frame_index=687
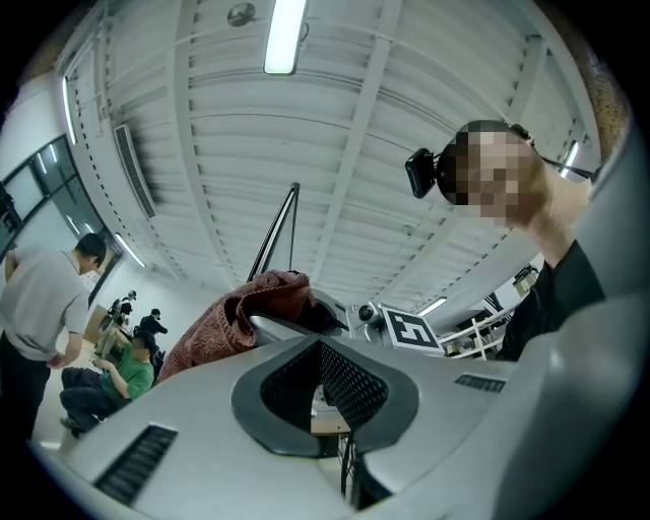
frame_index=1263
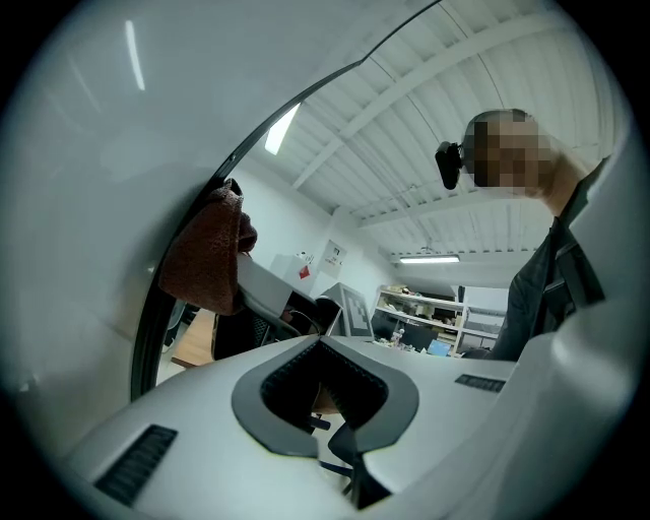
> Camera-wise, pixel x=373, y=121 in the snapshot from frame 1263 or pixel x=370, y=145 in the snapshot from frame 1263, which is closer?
Pixel x=373, y=121 in the snapshot from frame 1263.
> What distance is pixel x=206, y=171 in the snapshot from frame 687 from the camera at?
1.34 meters.
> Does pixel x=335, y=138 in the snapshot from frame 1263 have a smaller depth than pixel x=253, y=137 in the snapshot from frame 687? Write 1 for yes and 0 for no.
0
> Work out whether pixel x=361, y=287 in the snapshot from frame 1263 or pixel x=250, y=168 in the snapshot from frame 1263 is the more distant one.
Pixel x=361, y=287 in the snapshot from frame 1263.
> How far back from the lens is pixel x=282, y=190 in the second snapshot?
2.45 meters.
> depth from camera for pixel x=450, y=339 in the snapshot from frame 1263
2.01 meters.
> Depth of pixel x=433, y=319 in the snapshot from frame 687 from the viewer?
3.58 meters.
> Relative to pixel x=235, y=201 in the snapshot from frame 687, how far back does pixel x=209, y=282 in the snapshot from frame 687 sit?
1.76 meters.
